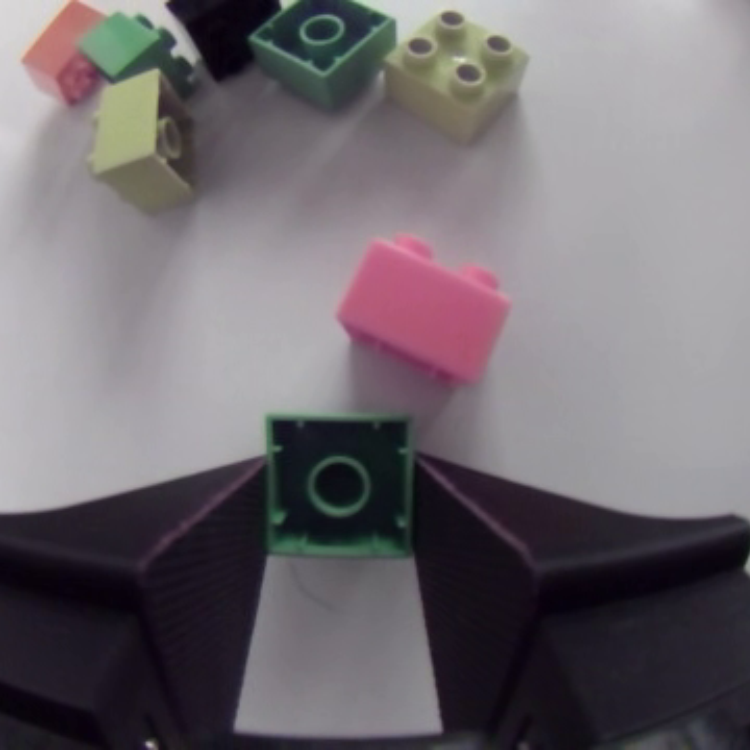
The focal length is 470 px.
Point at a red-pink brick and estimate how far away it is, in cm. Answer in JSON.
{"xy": [419, 309], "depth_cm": 9.3}
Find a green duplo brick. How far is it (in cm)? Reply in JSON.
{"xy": [340, 484], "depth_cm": 9.9}
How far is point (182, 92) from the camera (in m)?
0.139
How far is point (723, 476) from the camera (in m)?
0.105
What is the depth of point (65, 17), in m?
0.120
